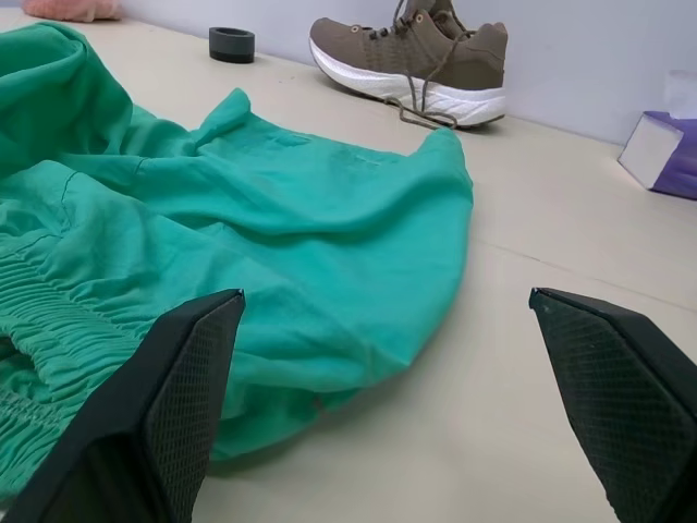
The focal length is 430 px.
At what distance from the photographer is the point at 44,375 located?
113mm

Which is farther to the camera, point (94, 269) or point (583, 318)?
point (94, 269)

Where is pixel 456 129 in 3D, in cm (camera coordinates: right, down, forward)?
(13.4, -16.0, 51.4)

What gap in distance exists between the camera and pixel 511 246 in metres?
0.297

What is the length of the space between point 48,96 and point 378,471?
8.81 inches

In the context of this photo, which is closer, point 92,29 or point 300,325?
point 300,325

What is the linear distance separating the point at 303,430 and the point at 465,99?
1.499 feet

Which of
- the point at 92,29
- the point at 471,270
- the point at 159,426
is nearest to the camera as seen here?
the point at 159,426

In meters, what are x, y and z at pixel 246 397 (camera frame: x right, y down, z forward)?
(-0.030, 0.041, 0.133)

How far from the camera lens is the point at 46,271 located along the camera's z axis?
0.138 m

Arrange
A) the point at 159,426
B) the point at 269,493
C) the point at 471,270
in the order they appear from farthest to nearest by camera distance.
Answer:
1. the point at 471,270
2. the point at 269,493
3. the point at 159,426

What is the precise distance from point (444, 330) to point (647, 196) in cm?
38.0

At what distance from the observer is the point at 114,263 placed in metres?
0.153

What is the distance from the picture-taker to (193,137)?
1.019 feet

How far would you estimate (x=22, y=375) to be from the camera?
12.0 centimetres

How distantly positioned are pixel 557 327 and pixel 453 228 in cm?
17.6

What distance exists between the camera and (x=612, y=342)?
0.073 metres

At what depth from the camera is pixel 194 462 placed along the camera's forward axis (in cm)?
7.1

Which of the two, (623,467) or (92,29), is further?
(92,29)

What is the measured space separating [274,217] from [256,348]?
0.103m

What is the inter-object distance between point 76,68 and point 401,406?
0.724 ft

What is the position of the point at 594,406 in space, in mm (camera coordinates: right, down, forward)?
(46, 26, 79)

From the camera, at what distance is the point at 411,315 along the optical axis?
18.6 centimetres
